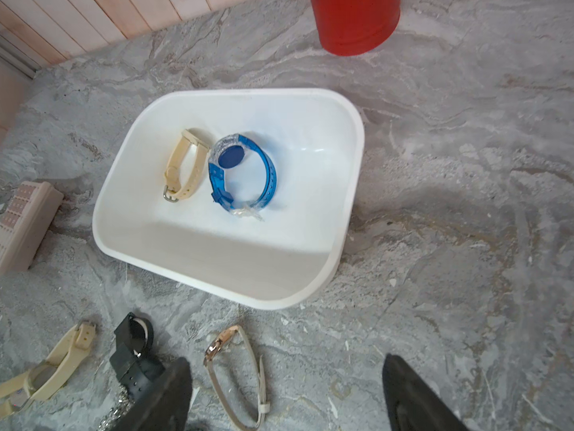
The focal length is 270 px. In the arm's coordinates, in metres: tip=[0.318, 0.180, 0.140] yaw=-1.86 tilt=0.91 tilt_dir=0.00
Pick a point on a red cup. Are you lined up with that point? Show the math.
Red cup: at (357, 12)
Where the gripper would land, going straight down: (349, 354)
Gap right in the image: about 0.037 m
Gap up in the image: about 0.284 m
Image right, in the arm's axes = (cos(yaw), sin(yaw)) = (cos(-1.86), sin(-1.86)) = (-0.285, -0.958)
Image up, in the arm's axes = (-sin(yaw), cos(yaw)) = (0.958, -0.285)
Move = gap right * image right + gap up * image up = 0.037 * (-0.285, -0.958) + 0.284 * (0.958, -0.285) = (0.262, -0.116) m
New position = tip + move = (0.318, 0.180) + (0.262, -0.116) = (0.580, 0.064) m
Length of the move = sqrt(0.262^2 + (-0.116)^2) = 0.287 m
Lined up (within 0.02 m)? 0.287 >= 0.02, so no
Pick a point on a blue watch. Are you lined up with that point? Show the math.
Blue watch: at (228, 151)
Where the gripper would land, going straight down: (349, 354)
Gap right in the image: about -0.107 m
Gap up in the image: about 0.178 m
Image right, in the arm's axes = (cos(yaw), sin(yaw)) = (cos(-1.86), sin(-1.86)) = (-0.285, -0.958)
Image up, in the arm's axes = (-sin(yaw), cos(yaw)) = (0.958, -0.285)
Move = gap right * image right + gap up * image up = -0.107 * (-0.285, -0.958) + 0.178 * (0.958, -0.285) = (0.201, 0.052) m
New position = tip + move = (0.318, 0.180) + (0.201, 0.052) = (0.519, 0.232) m
Length of the move = sqrt(0.201^2 + 0.052^2) = 0.208 m
Lined up (within 0.02 m)? 0.208 >= 0.02, so no
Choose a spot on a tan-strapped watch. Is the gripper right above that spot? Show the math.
Tan-strapped watch: at (228, 333)
Where the gripper would land, going straight down: (349, 354)
Gap right in the image: about -0.098 m
Gap up in the image: about 0.013 m
Image right, in the arm's axes = (cos(yaw), sin(yaw)) = (cos(-1.86), sin(-1.86)) = (-0.285, -0.958)
Image up, in the arm's axes = (-sin(yaw), cos(yaw)) = (0.958, -0.285)
Move = gap right * image right + gap up * image up = -0.098 * (-0.285, -0.958) + 0.013 * (0.958, -0.285) = (0.040, 0.090) m
New position = tip + move = (0.318, 0.180) + (0.040, 0.090) = (0.358, 0.270) m
Length of the move = sqrt(0.040^2 + 0.090^2) = 0.098 m
Lined up (within 0.02 m)? 0.098 >= 0.02, so no
